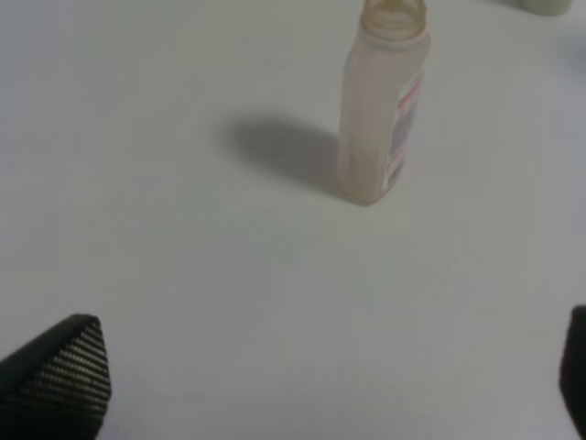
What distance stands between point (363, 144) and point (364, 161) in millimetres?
16

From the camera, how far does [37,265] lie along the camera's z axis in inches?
14.32

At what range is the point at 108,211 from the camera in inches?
15.44

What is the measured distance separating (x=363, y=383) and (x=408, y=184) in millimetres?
157

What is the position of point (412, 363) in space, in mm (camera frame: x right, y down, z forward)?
(68, 83, 318)

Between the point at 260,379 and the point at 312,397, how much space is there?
0.031 metres

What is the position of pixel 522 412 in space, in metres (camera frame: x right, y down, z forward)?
(0.122, 0.104, 0.299)

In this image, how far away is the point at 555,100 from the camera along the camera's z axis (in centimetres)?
45.9

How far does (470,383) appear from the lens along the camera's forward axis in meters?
0.310

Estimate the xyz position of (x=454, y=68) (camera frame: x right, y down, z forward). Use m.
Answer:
(0.142, -0.129, 0.488)

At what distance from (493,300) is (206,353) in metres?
0.176

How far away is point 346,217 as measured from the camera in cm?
38.7

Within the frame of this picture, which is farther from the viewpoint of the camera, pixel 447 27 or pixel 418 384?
pixel 447 27

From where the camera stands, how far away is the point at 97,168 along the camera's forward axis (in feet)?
1.371

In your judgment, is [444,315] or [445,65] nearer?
[444,315]

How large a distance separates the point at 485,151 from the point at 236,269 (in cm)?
21.0

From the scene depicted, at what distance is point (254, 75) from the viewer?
0.483m

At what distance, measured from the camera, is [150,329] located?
0.333 m

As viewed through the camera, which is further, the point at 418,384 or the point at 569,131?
the point at 569,131

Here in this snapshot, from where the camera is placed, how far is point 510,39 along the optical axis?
1.679 feet

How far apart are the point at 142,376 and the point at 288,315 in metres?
0.090
